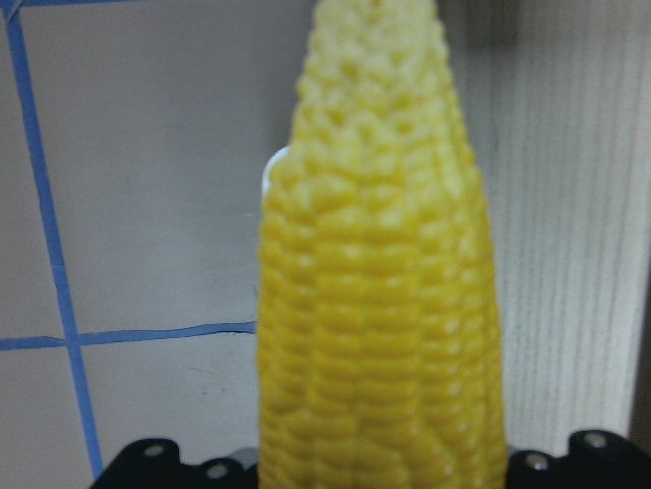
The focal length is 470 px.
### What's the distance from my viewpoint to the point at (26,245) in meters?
about 0.341 m

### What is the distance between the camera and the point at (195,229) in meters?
about 0.348 m

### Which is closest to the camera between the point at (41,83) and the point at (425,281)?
the point at (425,281)

